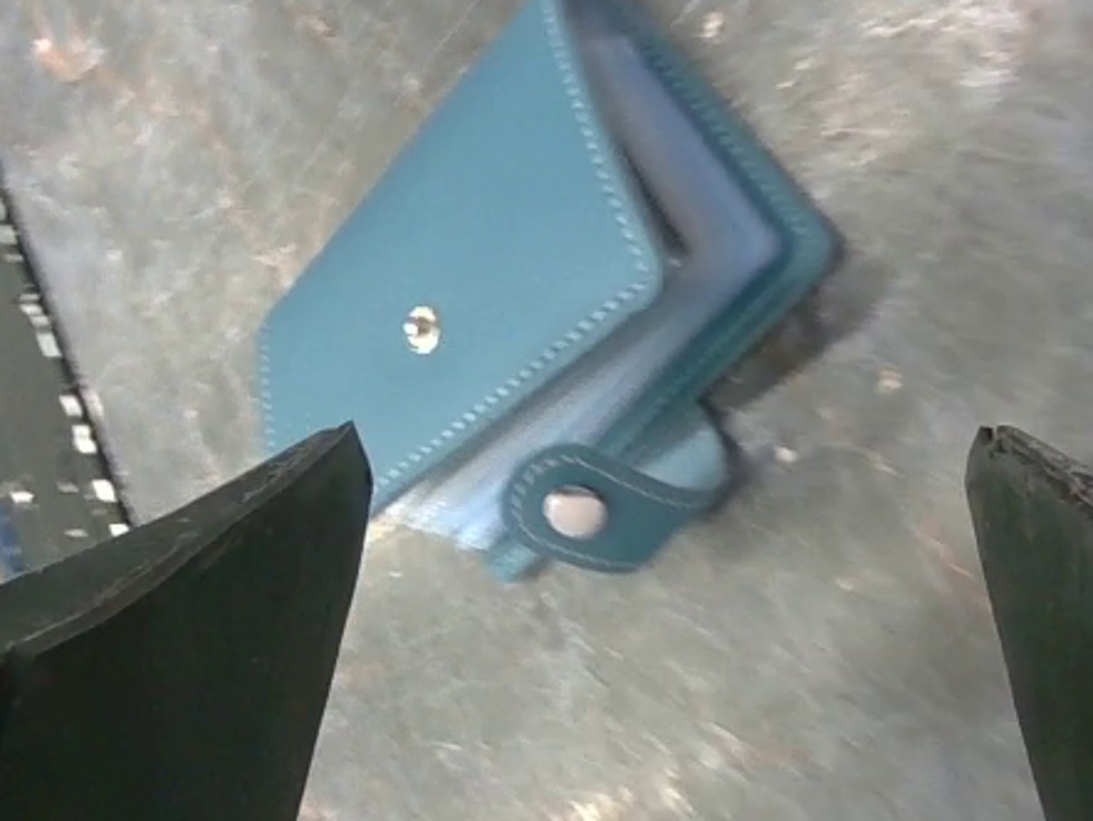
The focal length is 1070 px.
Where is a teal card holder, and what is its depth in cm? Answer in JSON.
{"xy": [584, 241], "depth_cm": 16.9}
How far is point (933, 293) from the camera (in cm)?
17.8
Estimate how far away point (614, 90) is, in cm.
18.0
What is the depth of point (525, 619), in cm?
22.8
